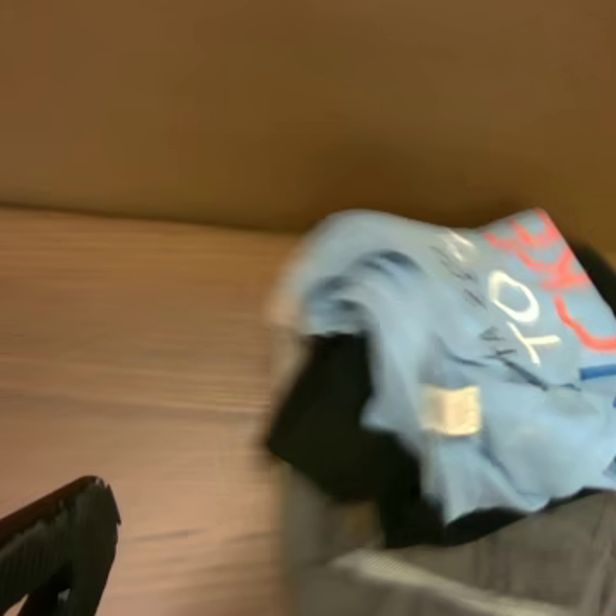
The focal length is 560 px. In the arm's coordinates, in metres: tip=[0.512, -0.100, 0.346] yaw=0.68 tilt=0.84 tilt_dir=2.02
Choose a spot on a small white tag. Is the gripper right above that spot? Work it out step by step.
Small white tag: at (454, 413)
Where the gripper would land: (258, 523)
Gap right in the image ≈ 0.092 m
Gap up in the image ≈ 0.056 m
Image right, in the arm's axes = (cos(yaw), sin(yaw)) = (cos(0.68), sin(0.68)) = (0.778, 0.629)
Image up, in the arm's axes = (-sin(yaw), cos(yaw)) = (-0.629, 0.778)
Move = gap right * image right + gap up * image up = 0.092 * (0.778, 0.629) + 0.056 * (-0.629, 0.778) = (0.036, 0.101) m
Goal = tip + move = (0.512, -0.100) + (0.036, 0.101) = (0.548, 0.001) m
Length of the move = sqrt(0.036^2 + 0.101^2) = 0.107 m
Lined up (within 0.02 m)? 0.107 >= 0.02, so no
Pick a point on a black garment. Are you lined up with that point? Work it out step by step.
Black garment: at (355, 461)
Where the gripper would land: (258, 523)
Gap right in the image ≈ 0.049 m
Gap up in the image ≈ 0.035 m
Image right, in the arm's axes = (cos(yaw), sin(yaw)) = (cos(0.68), sin(0.68)) = (0.778, 0.629)
Image up, in the arm's axes = (-sin(yaw), cos(yaw)) = (-0.629, 0.778)
Move = gap right * image right + gap up * image up = 0.049 * (0.778, 0.629) + 0.035 * (-0.629, 0.778) = (0.016, 0.058) m
Goal = tip + move = (0.512, -0.100) + (0.016, 0.058) = (0.528, -0.042) m
Length of the move = sqrt(0.016^2 + 0.058^2) = 0.060 m
Lined up (within 0.02 m)? 0.060 >= 0.02, so no
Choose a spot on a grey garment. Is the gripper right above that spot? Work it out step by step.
Grey garment: at (544, 567)
Where the gripper would land: (258, 523)
Gap right in the image ≈ 0.189 m
Gap up in the image ≈ -0.028 m
Image right, in the arm's axes = (cos(yaw), sin(yaw)) = (cos(0.68), sin(0.68)) = (0.778, 0.629)
Image up, in the arm's axes = (-sin(yaw), cos(yaw)) = (-0.629, 0.778)
Move = gap right * image right + gap up * image up = 0.189 * (0.778, 0.629) + (-0.028) * (-0.629, 0.778) = (0.165, 0.097) m
Goal = tip + move = (0.512, -0.100) + (0.165, 0.097) = (0.677, -0.003) m
Length of the move = sqrt(0.165^2 + 0.097^2) = 0.191 m
Lined up (within 0.02 m)? 0.191 >= 0.02, so no
